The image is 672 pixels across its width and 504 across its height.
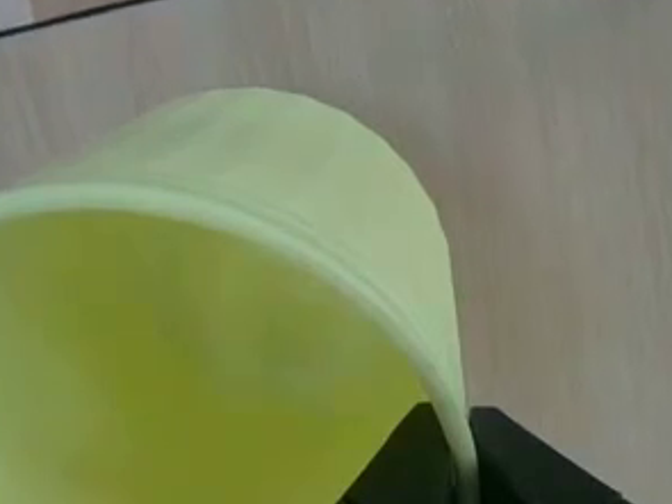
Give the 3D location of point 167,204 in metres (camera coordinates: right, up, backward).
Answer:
(-0.018, 0.005, -0.083)

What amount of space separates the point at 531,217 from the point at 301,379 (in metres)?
0.071

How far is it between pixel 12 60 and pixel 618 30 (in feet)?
0.510

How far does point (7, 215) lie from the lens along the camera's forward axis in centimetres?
8.6

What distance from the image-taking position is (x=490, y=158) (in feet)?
0.593

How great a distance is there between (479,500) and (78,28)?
167mm

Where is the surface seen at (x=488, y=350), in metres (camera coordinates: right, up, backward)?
(0.039, -0.025, -0.184)

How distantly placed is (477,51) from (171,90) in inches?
3.08

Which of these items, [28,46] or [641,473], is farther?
[28,46]

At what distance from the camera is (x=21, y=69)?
208 millimetres

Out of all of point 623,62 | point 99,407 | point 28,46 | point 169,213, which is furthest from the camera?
point 28,46

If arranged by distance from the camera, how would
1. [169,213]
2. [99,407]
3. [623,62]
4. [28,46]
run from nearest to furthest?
[169,213] < [99,407] < [623,62] < [28,46]

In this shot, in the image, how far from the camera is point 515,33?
0.582ft

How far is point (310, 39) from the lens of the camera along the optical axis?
0.189 m

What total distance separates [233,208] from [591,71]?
0.122 meters

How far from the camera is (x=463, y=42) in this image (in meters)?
0.180

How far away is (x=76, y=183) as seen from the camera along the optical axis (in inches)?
3.37

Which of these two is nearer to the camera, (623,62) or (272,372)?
(272,372)

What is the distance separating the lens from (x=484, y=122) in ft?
0.593

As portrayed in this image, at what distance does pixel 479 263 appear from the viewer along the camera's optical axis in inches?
7.20

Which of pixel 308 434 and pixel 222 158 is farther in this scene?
pixel 308 434

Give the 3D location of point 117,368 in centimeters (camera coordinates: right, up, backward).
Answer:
(-4.1, -2.2, -14.2)
